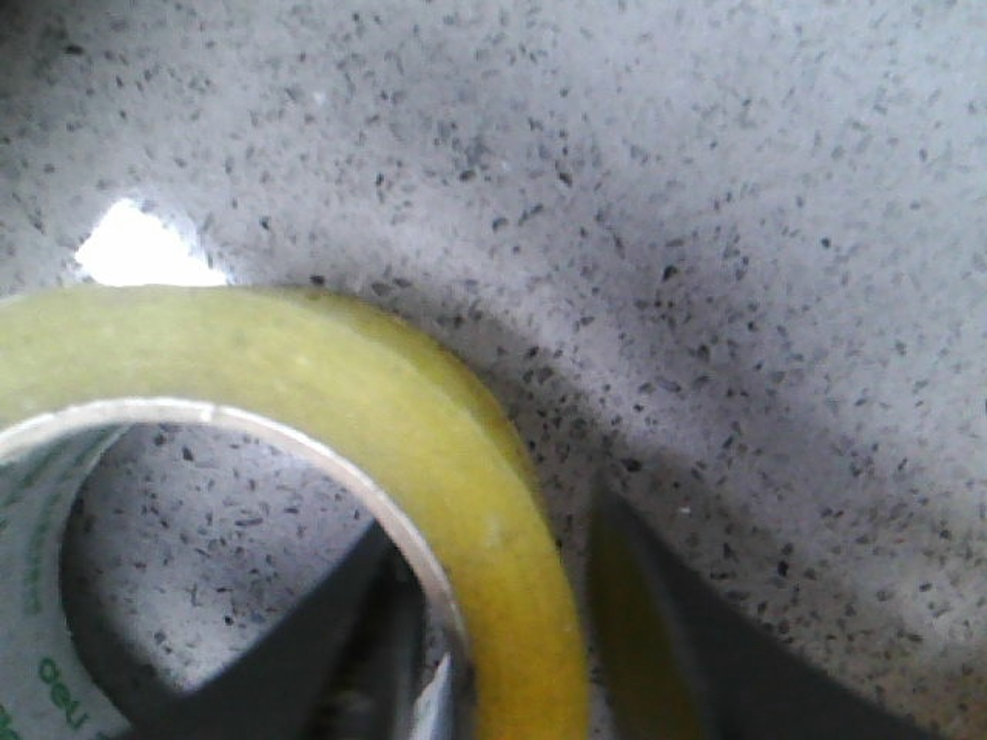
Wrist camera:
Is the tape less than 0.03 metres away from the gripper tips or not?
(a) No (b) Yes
(a) No

